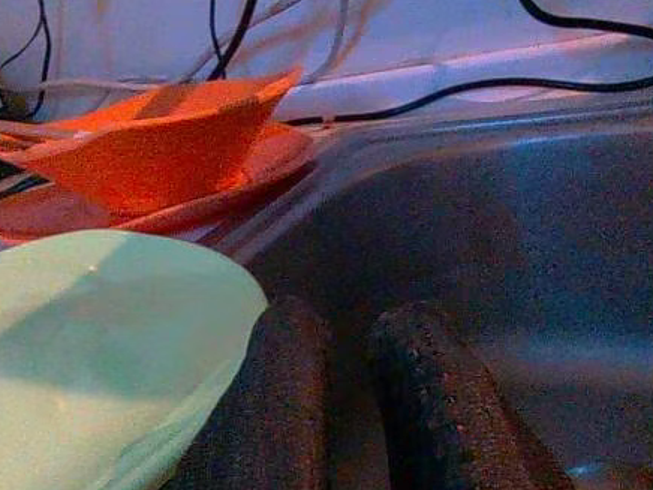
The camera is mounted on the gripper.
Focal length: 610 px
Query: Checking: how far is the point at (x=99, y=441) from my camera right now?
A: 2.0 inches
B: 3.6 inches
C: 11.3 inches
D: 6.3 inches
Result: D: 6.3 inches
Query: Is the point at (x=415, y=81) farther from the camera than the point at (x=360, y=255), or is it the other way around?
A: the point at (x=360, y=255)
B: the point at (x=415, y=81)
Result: B: the point at (x=415, y=81)
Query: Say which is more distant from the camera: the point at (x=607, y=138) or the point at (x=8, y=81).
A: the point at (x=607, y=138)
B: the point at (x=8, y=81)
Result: B: the point at (x=8, y=81)
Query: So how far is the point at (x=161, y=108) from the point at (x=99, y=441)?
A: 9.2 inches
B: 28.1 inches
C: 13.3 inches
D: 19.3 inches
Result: C: 13.3 inches
